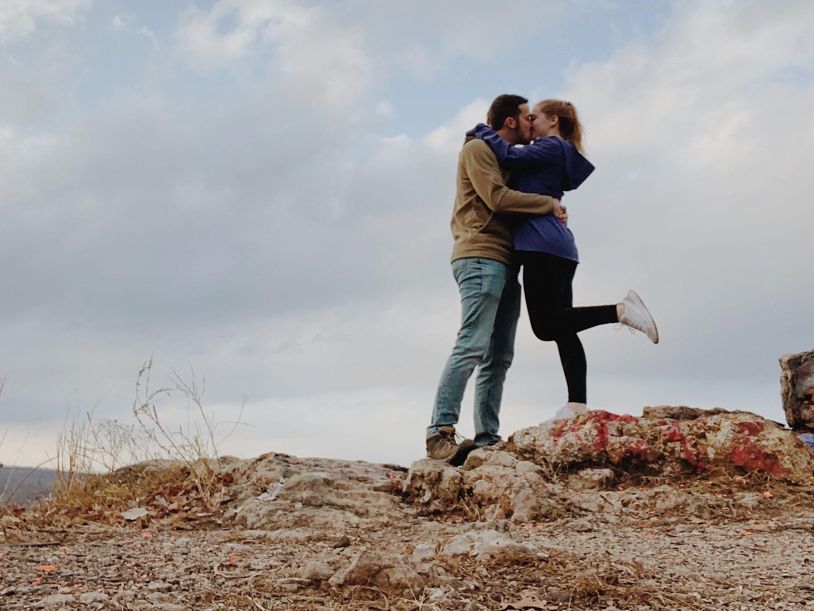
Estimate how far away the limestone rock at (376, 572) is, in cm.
334.6
